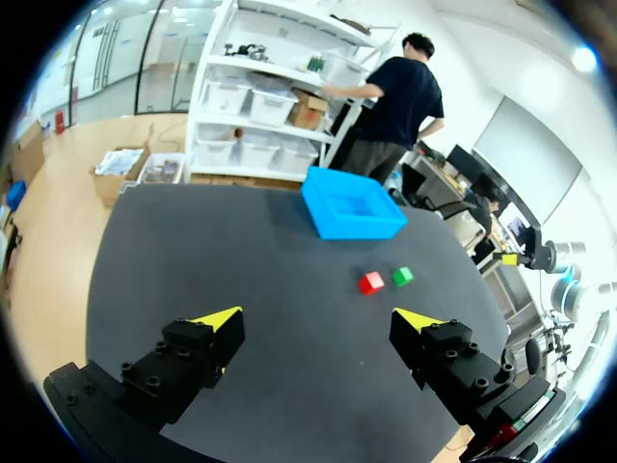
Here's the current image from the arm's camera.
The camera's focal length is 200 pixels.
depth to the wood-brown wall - Not in this picture.
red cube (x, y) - (371, 282)
